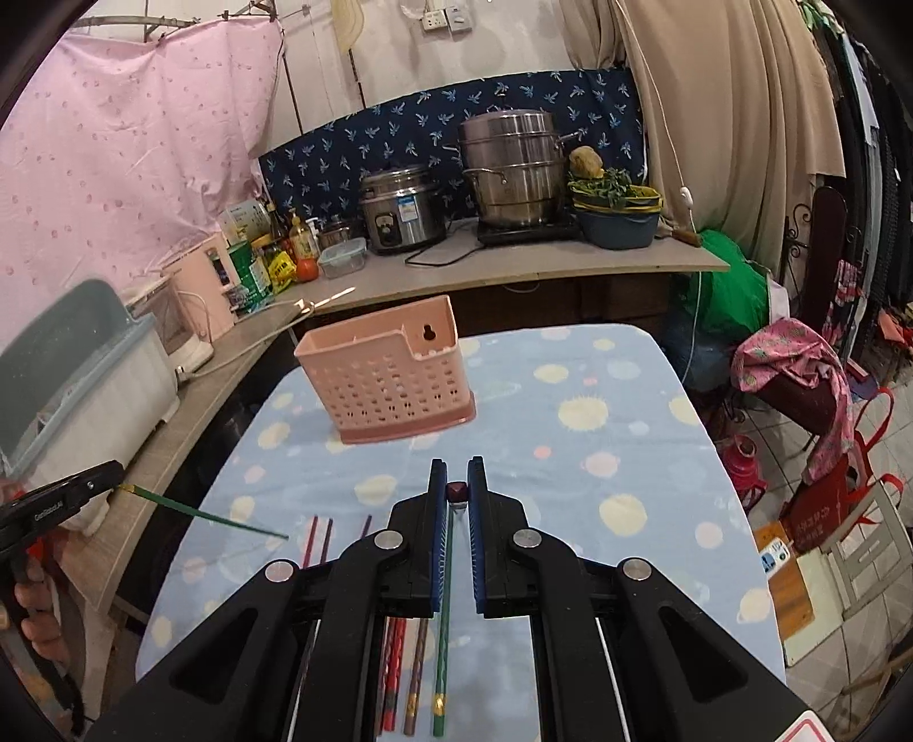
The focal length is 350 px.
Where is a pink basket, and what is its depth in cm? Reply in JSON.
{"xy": [388, 374], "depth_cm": 38.9}
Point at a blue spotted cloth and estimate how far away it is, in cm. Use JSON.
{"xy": [315, 173], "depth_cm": 110.0}
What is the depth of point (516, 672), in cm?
20.0
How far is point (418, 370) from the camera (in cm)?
39.0
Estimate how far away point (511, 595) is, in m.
0.061
